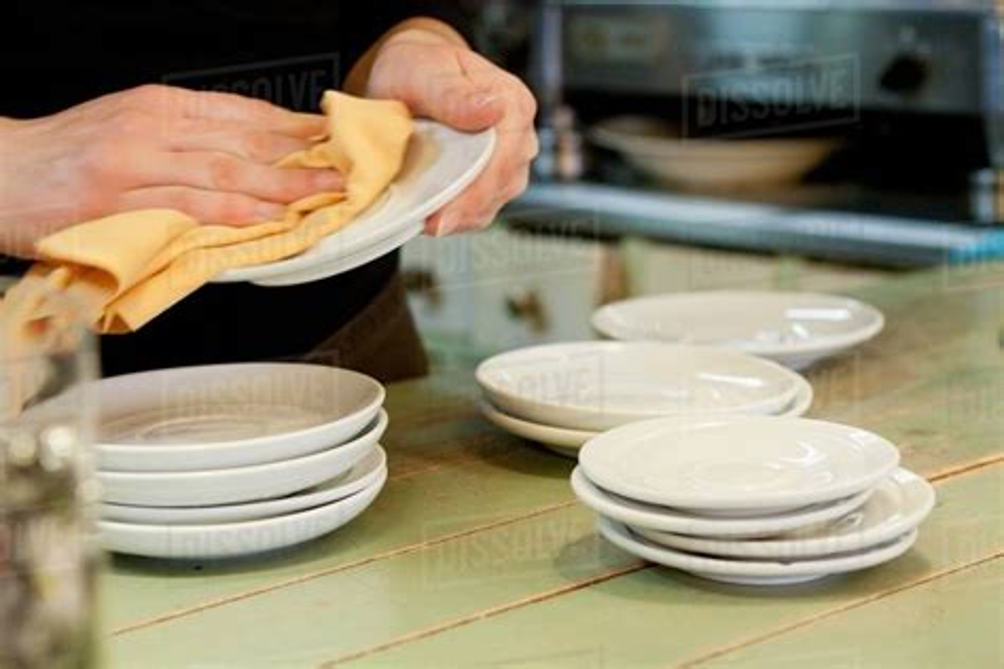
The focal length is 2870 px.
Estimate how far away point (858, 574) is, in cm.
121.1
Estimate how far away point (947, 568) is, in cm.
121.9
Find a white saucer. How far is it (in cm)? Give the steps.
Position in the image: (630, 384)
Endpoints: (481, 384), (795, 384)
Size in pixels = 795 - 481 = 314 px
Real size ~ 15.7 cm
Depth = focal length * real size / size in pixels = 2870 * 15.7 / 314 = 143.5 cm
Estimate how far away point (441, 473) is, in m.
1.360
